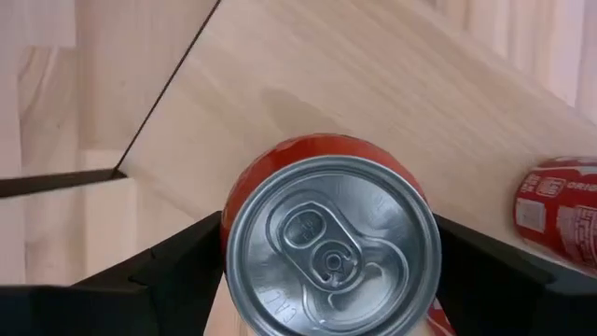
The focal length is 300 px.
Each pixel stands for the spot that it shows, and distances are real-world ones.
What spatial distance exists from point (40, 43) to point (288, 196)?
265 millimetres

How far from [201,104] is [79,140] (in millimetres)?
118

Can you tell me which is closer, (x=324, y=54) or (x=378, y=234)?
(x=378, y=234)

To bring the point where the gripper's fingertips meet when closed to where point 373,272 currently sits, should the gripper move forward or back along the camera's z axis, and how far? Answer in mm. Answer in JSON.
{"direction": "back", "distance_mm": 27}

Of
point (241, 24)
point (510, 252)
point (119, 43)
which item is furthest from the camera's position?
point (119, 43)

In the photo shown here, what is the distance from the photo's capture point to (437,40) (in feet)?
0.626

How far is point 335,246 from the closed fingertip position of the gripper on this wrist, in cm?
2.7

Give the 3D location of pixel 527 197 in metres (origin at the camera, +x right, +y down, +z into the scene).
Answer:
(0.142, 0.017, 0.184)

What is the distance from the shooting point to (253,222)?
81 mm

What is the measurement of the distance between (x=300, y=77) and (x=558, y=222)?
0.545 ft

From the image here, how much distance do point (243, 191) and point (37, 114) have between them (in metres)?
0.244

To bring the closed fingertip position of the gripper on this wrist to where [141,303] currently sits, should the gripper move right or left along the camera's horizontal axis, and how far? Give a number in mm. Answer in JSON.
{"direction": "left", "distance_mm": 40}

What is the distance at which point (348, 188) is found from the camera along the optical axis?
8.1cm

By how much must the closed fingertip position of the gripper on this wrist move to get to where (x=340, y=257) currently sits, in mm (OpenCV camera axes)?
(1, 5, -27)

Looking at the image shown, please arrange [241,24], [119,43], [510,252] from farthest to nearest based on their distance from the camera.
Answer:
[119,43], [241,24], [510,252]

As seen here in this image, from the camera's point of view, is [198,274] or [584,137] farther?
[584,137]

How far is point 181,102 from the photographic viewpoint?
7.59 inches

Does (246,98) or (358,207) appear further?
(246,98)

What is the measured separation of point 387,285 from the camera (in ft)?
0.271

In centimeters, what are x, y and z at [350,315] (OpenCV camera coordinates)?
(1.5, 4.0, 8.2)

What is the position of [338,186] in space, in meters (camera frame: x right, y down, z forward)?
(0.011, 0.004, 0.081)

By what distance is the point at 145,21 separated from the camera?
0.747 ft

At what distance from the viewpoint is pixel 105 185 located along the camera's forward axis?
0.238 m

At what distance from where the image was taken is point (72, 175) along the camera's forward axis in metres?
0.155

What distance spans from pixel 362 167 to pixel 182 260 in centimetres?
5.1

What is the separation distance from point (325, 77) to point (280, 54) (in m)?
0.032

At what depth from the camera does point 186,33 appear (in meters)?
0.229
